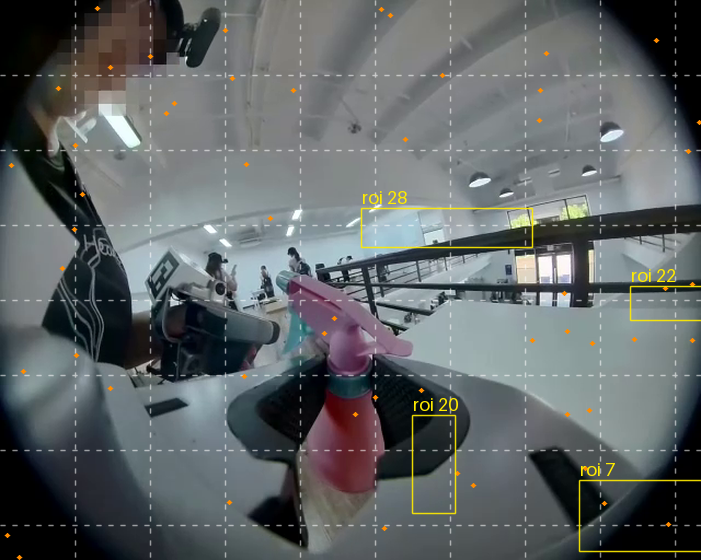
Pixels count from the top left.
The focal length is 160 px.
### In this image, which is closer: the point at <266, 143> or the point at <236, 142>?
The point at <236, 142>.

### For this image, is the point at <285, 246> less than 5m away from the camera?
No.

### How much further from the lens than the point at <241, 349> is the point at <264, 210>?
Roughly 2.54m.

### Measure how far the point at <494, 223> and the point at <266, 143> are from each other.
Roughly 8.67m.

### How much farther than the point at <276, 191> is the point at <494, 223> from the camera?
Roughly 3.06m.

